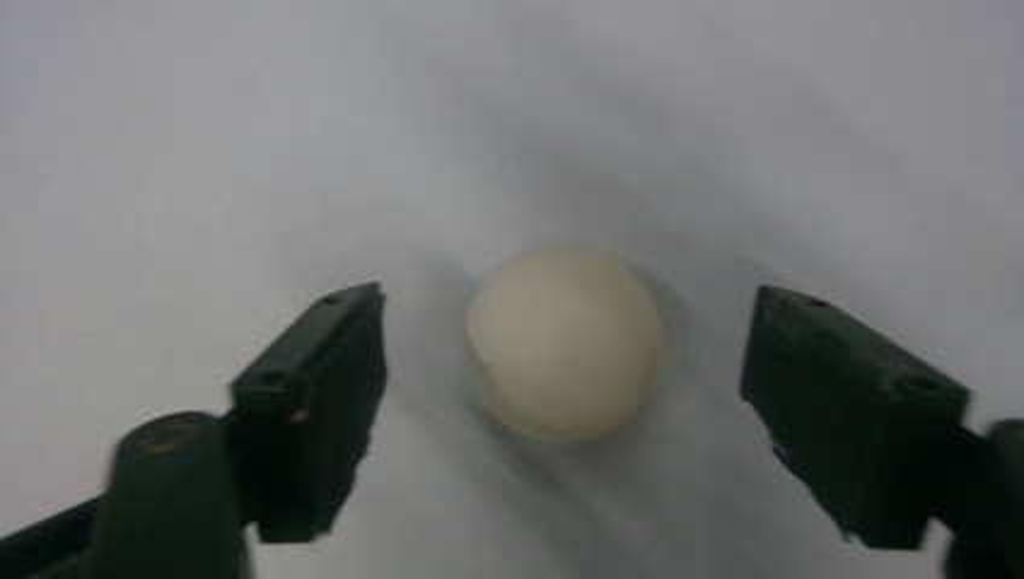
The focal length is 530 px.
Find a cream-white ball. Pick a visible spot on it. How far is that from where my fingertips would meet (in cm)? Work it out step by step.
Where the fingertips would meet: at (552, 319), depth: about 11.2 cm
Cream-white ball: at (563, 346), depth: about 9.4 cm
Ahead = object depth - fingertip depth = 9.4 - 11.2 = -1.8 cm
Right of the fingertips: about 0.1 cm
Down from the fingertips: about 0.4 cm
Total distance = sqrt(ahead^2 + right^2 + down^2) = sqrt((-1.8)^2 + 0.1^2 + 0.4^2) = 1.8 cm
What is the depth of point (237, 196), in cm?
14.0
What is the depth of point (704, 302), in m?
0.131
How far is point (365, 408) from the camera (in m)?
0.087
